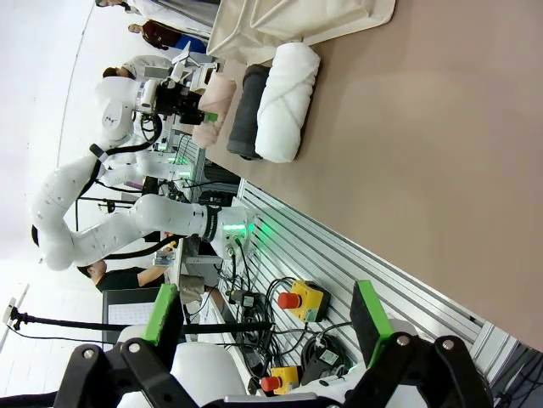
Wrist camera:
- estimated depth of the spot at pixel <151, 229>: 914 millimetres
- more distant of the spot at pixel <239, 292> / the spot at pixel <518, 284>: the spot at pixel <239, 292>
- the spot at pixel <196, 160> compared to the spot at pixel <499, 107>, nearer: the spot at pixel <499, 107>
- the spot at pixel <373, 107> depth estimate: 396 millimetres
- the spot at pixel <489, 357> depth from viewpoint: 326 millimetres
